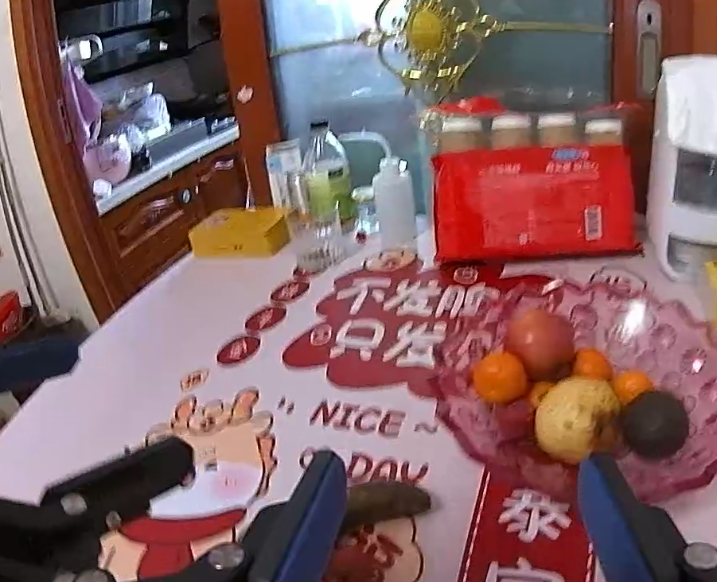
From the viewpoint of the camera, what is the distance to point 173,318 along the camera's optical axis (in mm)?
697

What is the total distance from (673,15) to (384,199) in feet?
1.76

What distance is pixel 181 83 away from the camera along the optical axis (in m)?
2.32

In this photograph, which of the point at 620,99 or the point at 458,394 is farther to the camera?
the point at 620,99

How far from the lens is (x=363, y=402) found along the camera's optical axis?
47.1 cm

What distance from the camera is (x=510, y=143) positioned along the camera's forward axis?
613 mm

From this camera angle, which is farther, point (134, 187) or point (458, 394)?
point (134, 187)

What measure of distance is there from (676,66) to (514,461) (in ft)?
1.64

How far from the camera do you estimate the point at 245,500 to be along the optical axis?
0.39 meters

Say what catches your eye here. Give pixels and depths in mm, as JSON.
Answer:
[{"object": "fruit bowl", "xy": [715, 415], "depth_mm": 304}, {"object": "banana", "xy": [389, 500], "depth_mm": 340}]

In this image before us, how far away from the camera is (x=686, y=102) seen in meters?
0.43

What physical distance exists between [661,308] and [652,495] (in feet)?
0.77

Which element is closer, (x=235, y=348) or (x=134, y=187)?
(x=235, y=348)

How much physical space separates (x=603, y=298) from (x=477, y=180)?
0.808 ft

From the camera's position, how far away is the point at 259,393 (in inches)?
20.28

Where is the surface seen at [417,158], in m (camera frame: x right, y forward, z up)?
(0.099, 0.849, 0.239)

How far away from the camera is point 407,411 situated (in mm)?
449

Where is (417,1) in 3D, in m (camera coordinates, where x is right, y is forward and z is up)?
(0.071, 0.693, 0.475)
